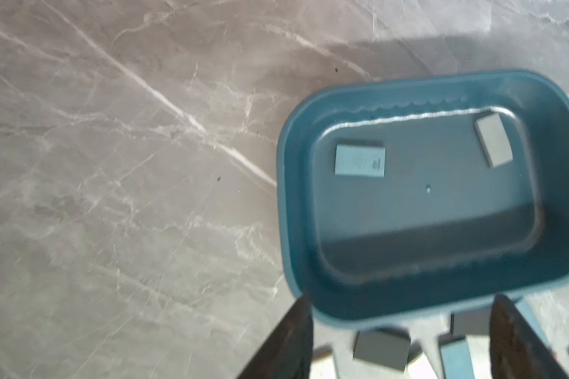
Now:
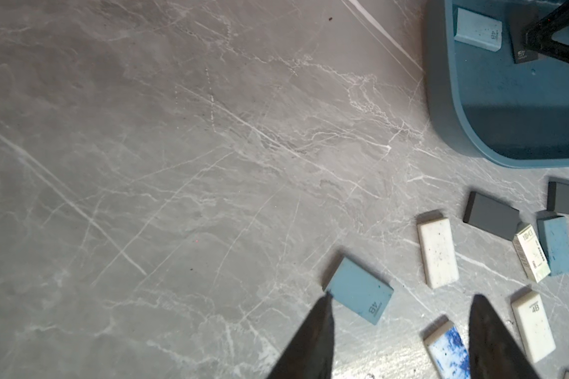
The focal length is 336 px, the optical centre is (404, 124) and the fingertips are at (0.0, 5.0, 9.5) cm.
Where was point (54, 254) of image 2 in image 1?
out of view
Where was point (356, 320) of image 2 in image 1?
out of view
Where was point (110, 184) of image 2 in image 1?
[39, 355]
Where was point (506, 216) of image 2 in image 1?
[396, 347]
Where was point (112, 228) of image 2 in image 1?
out of view
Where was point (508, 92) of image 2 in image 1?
[396, 216]
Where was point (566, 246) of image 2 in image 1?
[469, 372]
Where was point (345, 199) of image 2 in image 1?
[234, 345]
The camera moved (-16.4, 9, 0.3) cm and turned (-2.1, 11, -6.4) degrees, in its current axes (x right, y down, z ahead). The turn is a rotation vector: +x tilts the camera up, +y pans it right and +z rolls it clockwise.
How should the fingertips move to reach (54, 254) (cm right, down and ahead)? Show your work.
In image 1: out of view, so can't triangulate
Depth ≈ 18.7 cm
Right of the camera ≈ -19.5 cm
Down from the camera ≈ 6.8 cm
From the fingertips = (right, down, depth) - fingertips = (-19.5, 6.8, 18.7) - (0.0, 5.0, 9.5) = (-19.5, 1.8, 9.2) cm
Is that point where the fingertips would close? no
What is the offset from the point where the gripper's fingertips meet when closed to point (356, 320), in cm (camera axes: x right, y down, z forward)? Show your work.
In image 1: out of view, so can't triangulate
Depth ≈ 23.6 cm
Right of the camera ≈ -3.4 cm
Down from the camera ≈ 12.9 cm
From the fingertips = (right, down, depth) - fingertips = (-3.4, 12.9, 23.6) - (0.0, 5.0, 9.5) = (-3.4, 7.9, 14.1) cm
Is that point where the fingertips would close? no
